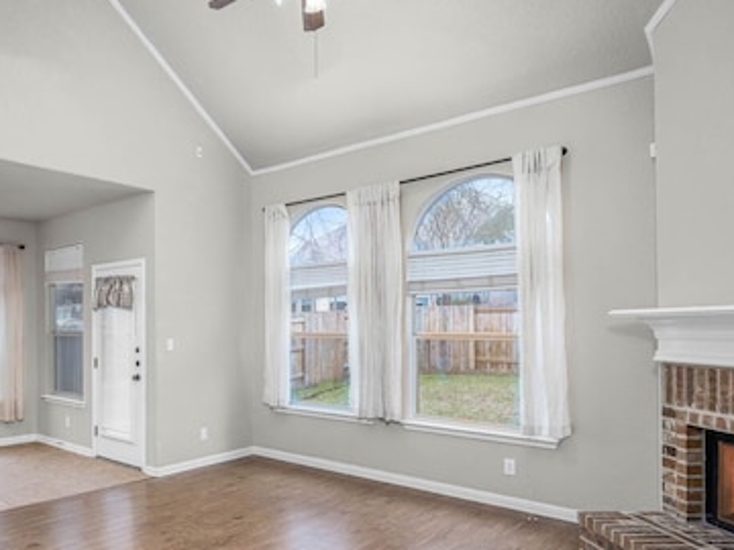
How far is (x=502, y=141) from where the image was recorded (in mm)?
5051

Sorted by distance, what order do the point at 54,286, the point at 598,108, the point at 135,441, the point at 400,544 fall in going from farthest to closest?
the point at 54,286
the point at 135,441
the point at 598,108
the point at 400,544

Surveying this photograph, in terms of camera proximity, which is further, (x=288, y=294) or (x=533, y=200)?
(x=288, y=294)

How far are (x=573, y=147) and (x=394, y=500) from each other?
3.09 metres

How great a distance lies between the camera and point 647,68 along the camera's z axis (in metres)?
4.51

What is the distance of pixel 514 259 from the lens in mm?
4987

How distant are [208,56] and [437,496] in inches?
173

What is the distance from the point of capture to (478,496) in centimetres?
496

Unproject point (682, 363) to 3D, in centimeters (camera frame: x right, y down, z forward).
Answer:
(179, 53, 385)

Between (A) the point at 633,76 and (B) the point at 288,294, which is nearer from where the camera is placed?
(A) the point at 633,76

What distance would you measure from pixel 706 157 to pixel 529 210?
1.22m

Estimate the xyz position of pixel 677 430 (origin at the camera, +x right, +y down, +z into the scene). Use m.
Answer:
(1.79, 0.94, 3.87)

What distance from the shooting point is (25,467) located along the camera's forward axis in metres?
5.40

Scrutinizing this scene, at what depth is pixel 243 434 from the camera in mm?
6314

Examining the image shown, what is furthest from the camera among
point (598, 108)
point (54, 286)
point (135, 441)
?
point (54, 286)

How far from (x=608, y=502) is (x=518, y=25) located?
11.1 feet

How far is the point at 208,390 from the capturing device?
593cm

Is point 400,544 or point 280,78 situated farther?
point 280,78

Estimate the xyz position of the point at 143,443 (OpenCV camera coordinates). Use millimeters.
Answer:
(-2233, 1686, 5458)

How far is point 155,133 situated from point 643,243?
420 cm

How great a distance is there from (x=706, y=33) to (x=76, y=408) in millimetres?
6468

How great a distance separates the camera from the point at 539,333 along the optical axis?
4.66m

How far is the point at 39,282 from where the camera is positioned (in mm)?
6795
